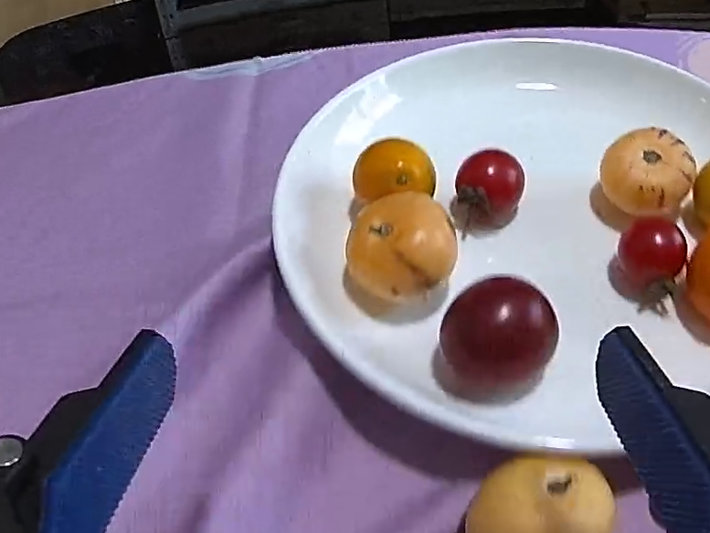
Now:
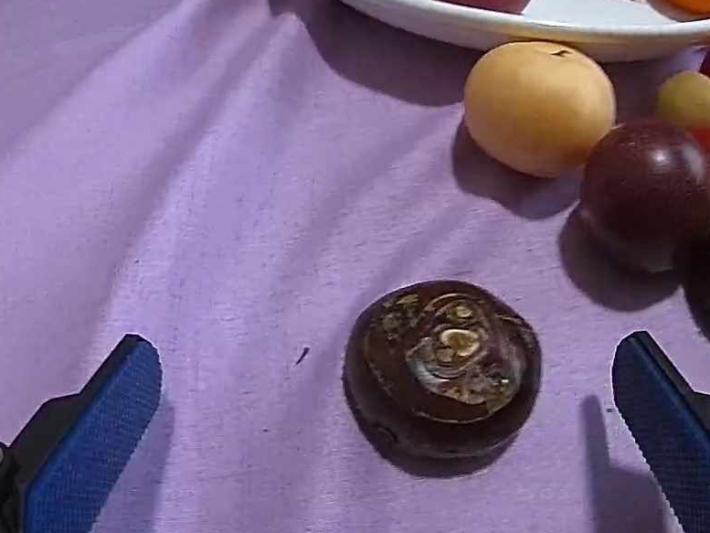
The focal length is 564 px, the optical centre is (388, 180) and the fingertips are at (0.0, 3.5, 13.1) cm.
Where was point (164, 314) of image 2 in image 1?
out of view
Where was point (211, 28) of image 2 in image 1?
[214, 339]
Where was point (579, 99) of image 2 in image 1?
out of view
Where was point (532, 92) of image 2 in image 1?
out of view
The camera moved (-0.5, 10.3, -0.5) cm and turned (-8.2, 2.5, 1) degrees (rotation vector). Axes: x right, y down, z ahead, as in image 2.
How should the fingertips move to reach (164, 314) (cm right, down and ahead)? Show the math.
Same point in image 1: out of view, so can't triangulate
Depth by eye: about 14.3 cm
Right of the camera: about -6.1 cm
Down from the camera: about 3.7 cm
Offset = (right, down, depth) - fingertips = (-6.1, 3.7, 14.3) - (0.0, 3.5, 13.1) = (-6.1, 0.2, 1.2) cm
Between the fingers? no
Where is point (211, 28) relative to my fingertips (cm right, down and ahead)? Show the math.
Same point in image 1: (214, 339)
Lens distortion: too large to triangulate
Depth by eye: about 23.3 cm
Right of the camera: about -7.8 cm
Down from the camera: about -6.7 cm
Offset = (right, down, depth) - fingertips = (-7.8, -6.7, 23.3) - (0.0, 3.5, 13.1) = (-7.8, -10.2, 10.2) cm
Between the fingers? no
